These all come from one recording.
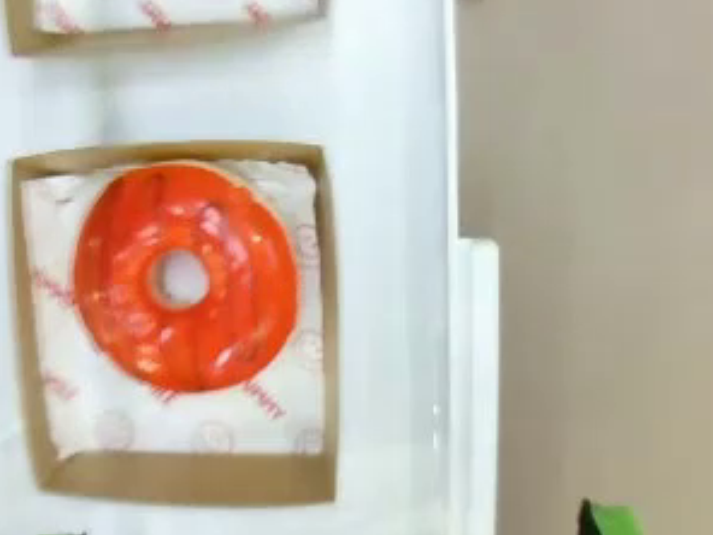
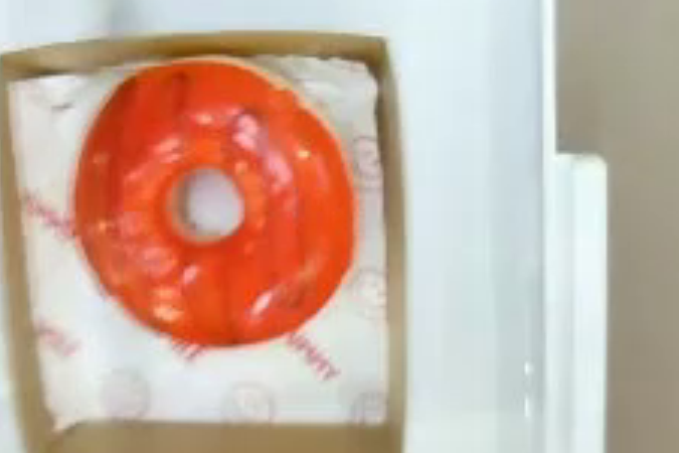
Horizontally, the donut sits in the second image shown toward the left.
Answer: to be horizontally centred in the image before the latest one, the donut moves right.
